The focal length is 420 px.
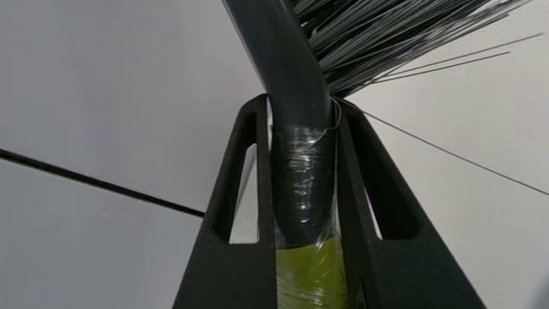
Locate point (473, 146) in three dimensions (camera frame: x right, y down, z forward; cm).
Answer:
(13.6, -0.6, 28.8)

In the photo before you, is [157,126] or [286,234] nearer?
[286,234]

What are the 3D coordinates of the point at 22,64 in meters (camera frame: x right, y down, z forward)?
(-0.167, -0.059, 0.273)

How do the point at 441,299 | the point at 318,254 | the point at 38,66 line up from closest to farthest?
the point at 441,299
the point at 318,254
the point at 38,66

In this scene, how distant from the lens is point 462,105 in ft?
0.99

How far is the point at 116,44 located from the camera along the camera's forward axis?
0.28 metres

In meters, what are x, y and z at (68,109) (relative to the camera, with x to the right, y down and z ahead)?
(-0.137, -0.030, 0.277)

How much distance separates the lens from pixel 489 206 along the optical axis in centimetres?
27.1

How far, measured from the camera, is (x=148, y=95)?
281 millimetres

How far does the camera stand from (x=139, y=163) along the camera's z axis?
284 millimetres

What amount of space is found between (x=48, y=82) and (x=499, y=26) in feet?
1.05

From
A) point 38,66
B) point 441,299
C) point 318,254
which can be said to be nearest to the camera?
point 441,299

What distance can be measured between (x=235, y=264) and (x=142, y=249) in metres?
0.23

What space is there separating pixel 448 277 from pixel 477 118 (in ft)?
0.82

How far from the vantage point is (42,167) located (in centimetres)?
27.8

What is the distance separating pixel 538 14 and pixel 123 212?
31.9 cm

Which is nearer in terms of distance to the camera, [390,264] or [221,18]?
[390,264]

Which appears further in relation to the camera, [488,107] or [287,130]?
[488,107]

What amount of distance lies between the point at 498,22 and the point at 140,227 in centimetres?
29.6

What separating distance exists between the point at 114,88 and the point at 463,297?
0.852ft

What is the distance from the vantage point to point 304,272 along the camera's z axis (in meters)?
0.11

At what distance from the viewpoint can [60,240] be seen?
27.7 cm

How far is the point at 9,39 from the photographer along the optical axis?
0.889 ft
